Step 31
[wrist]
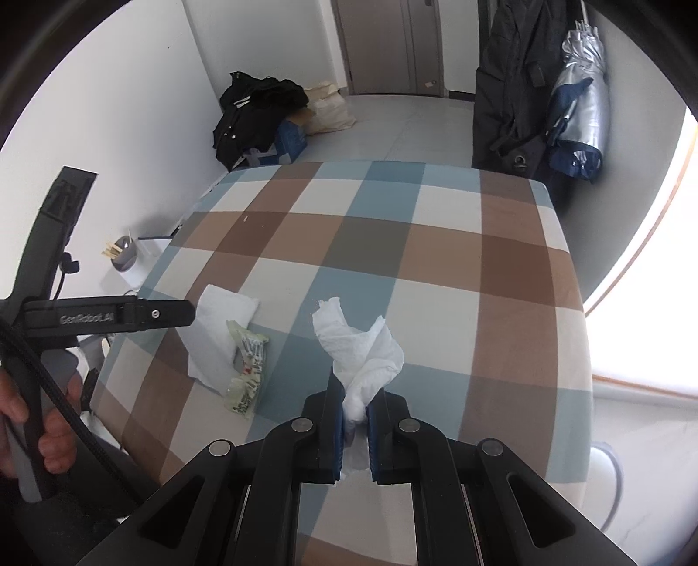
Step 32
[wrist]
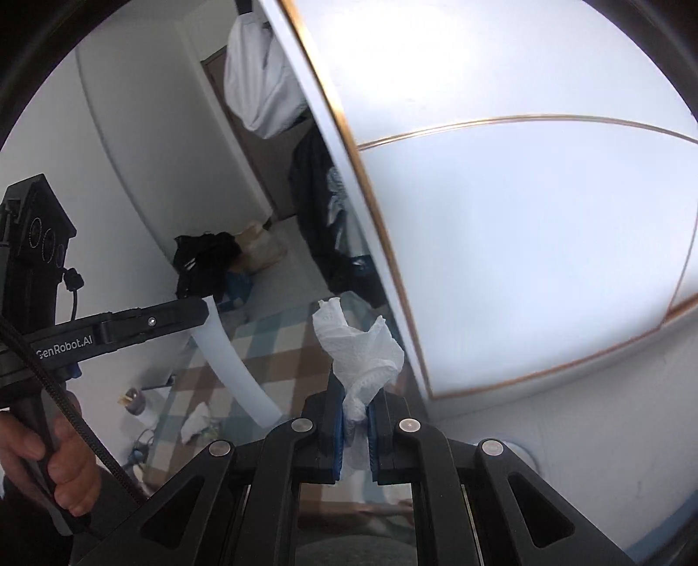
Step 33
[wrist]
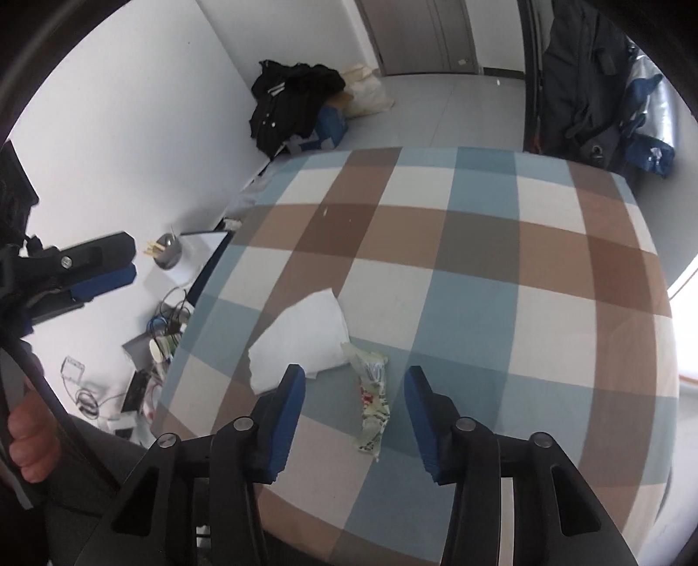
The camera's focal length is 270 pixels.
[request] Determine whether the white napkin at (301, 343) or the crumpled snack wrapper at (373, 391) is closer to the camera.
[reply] the crumpled snack wrapper
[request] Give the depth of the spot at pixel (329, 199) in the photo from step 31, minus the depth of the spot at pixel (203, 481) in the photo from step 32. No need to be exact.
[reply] 22 cm
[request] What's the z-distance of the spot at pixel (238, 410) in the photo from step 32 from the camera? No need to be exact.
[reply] about 39 cm
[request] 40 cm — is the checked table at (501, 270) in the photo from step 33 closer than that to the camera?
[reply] yes
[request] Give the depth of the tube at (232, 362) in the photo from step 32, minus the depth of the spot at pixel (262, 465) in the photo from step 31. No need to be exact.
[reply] 11 cm
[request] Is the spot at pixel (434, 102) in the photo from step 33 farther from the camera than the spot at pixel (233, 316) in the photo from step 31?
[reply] yes
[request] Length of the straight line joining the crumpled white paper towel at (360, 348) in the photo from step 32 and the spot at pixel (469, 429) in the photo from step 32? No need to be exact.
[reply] about 67 cm
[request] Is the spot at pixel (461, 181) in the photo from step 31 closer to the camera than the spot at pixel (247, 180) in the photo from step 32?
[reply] yes
